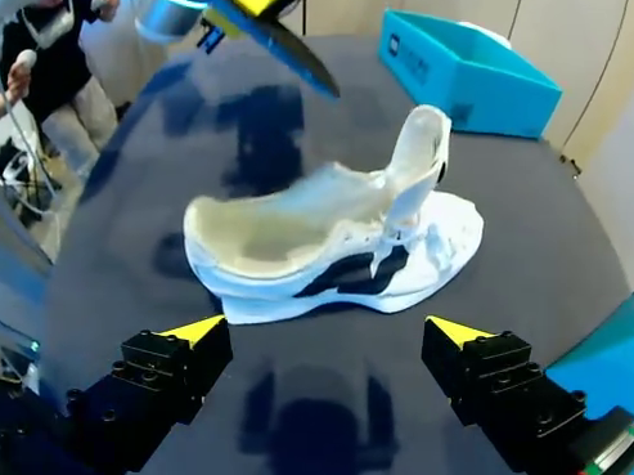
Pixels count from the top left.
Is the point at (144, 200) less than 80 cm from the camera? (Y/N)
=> Y.
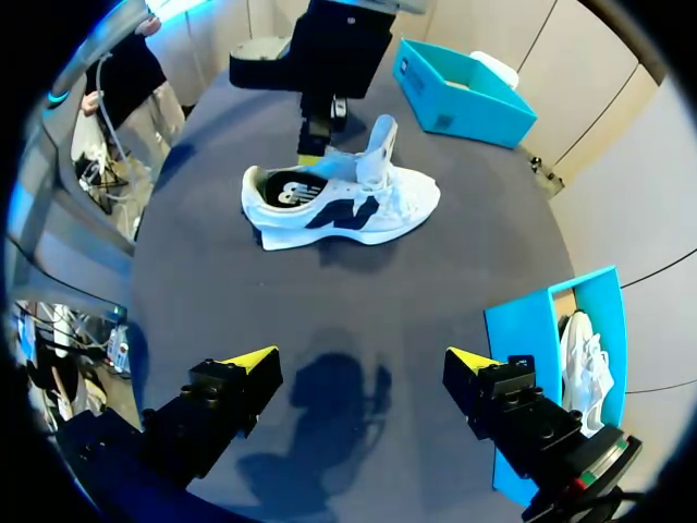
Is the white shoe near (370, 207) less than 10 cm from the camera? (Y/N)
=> N.
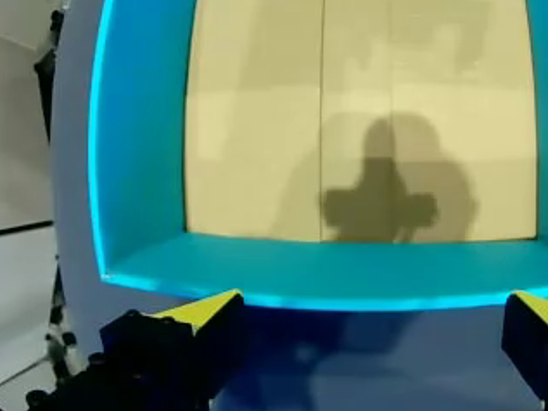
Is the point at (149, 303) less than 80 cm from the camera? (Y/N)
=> Y.
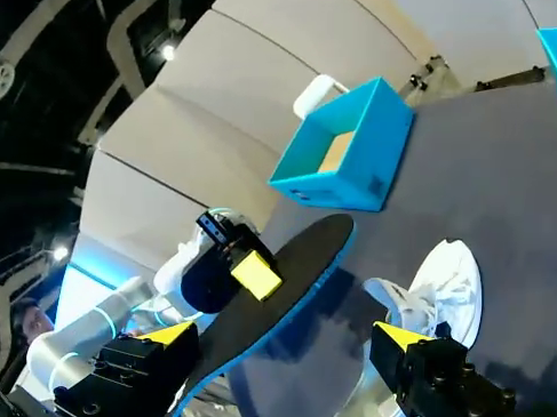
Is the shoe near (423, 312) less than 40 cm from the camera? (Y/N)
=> Y.
